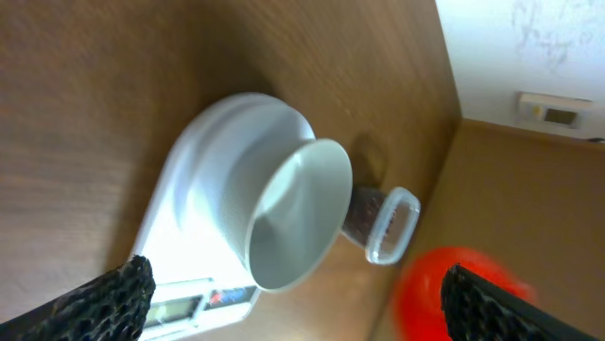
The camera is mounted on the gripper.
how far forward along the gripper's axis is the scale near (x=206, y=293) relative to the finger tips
12.2 centimetres.

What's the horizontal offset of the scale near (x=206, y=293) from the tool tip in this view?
8.4 centimetres to the left.

